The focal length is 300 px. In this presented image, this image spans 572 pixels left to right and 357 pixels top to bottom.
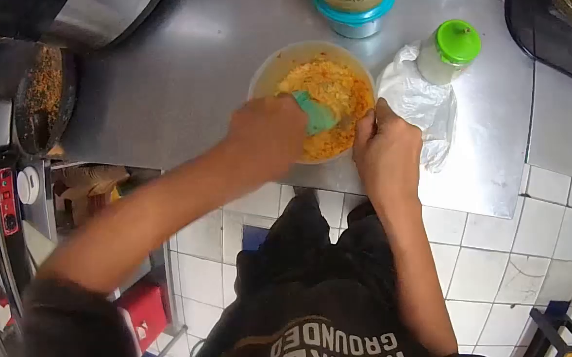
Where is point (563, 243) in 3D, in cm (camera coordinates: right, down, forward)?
(136.5, 28.2, 98.1)

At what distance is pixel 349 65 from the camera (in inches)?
16.49

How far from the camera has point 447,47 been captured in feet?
0.974

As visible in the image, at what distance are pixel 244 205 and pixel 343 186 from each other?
3.057ft

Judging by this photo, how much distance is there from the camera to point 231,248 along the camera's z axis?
4.674ft

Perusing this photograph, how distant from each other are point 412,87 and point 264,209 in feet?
3.358

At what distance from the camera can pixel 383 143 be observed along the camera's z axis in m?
0.299

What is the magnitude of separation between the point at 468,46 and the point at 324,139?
0.847 ft

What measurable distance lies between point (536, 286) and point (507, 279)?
20.4 centimetres

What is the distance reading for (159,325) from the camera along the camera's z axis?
4.460 ft

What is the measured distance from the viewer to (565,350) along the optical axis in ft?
2.400

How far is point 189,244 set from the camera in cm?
147.2

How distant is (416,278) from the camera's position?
0.976ft

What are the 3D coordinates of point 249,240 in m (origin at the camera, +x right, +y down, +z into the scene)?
(-0.186, 0.302, 1.459)

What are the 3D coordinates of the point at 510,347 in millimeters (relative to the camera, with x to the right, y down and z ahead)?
(1193, 898, 1081)

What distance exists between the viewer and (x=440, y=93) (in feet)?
1.418
